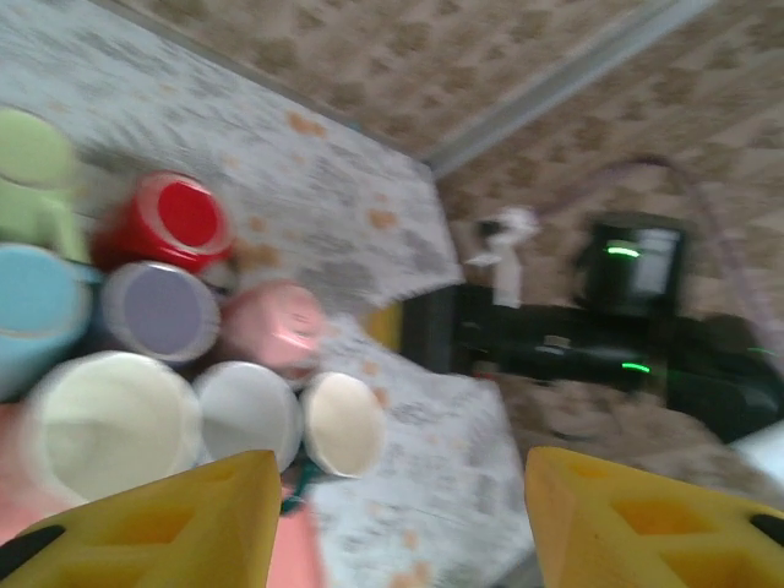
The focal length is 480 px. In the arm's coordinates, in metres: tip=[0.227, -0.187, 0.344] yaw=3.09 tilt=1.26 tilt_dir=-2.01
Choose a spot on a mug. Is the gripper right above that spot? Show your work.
Mug: at (44, 300)
Spot straight below the gripper: left of the picture
Offset right in the picture ≈ -0.041 m, after correcting for the viewing angle (in raw pixels, the point is right of the landing spot)
Offset up in the picture ≈ 0.124 m
Picture right, in the arm's axes = (cos(yaw), sin(yaw)) = (cos(3.09), sin(3.09)) = (-0.999, 0.052)
Picture up, in the arm's axes = (-sin(yaw), cos(yaw)) = (-0.052, -0.999)
Move = offset right * picture right + offset up * picture up = -0.041 * (-0.999, 0.052) + 0.124 * (-0.052, -0.999) = (0.035, -0.126) m
Target = tip + move = (0.227, -0.187) + (0.035, -0.126) = (0.262, -0.313) m
Length of the move = sqrt(0.035^2 + (-0.126)^2) = 0.131 m
Lined up (within 0.02 m)? 0.131 >= 0.02, so no
